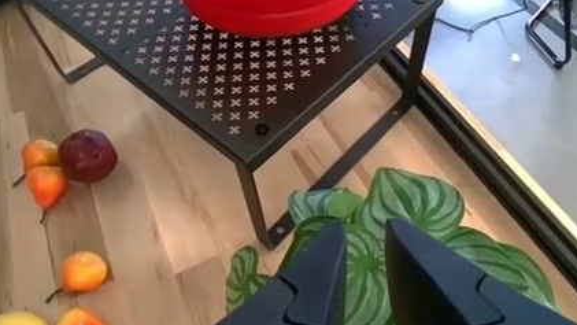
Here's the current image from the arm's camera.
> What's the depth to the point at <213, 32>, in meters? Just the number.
0.329
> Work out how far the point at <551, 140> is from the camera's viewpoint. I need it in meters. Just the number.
1.421
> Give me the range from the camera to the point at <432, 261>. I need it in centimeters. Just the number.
7.8
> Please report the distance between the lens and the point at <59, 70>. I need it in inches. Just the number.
20.2
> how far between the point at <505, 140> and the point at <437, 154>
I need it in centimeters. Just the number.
118.1
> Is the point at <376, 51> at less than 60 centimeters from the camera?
Yes
